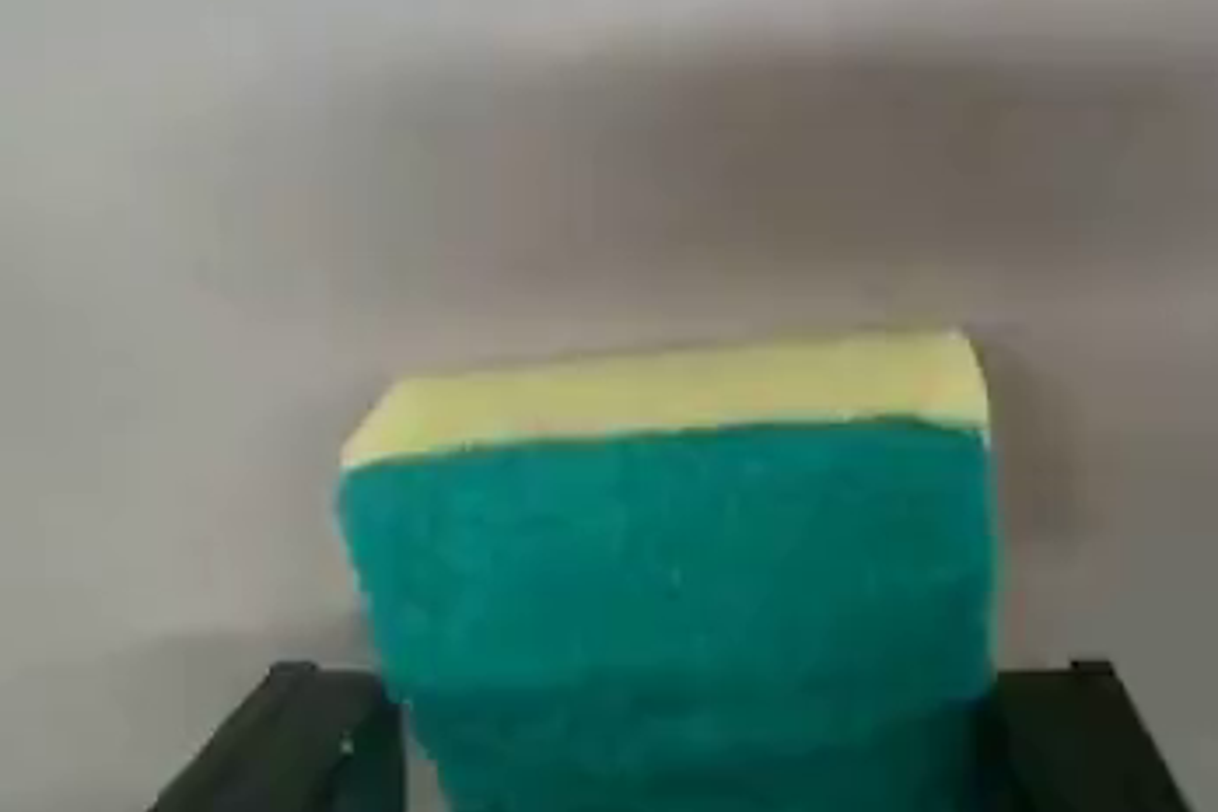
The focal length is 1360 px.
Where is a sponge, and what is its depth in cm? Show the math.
Pixel: (677, 589)
Edges: (425, 747), (966, 713)
Size in pixels = √((966 - 425)² + (747 - 713)²) = 542 px
True size ≈ 5.6 cm
Distance = focal length · true size / size in pixels = 1360 · 5.6 / 542 = 14.1 cm
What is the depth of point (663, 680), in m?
0.136
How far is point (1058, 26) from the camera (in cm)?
15.2
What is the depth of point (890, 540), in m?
0.133
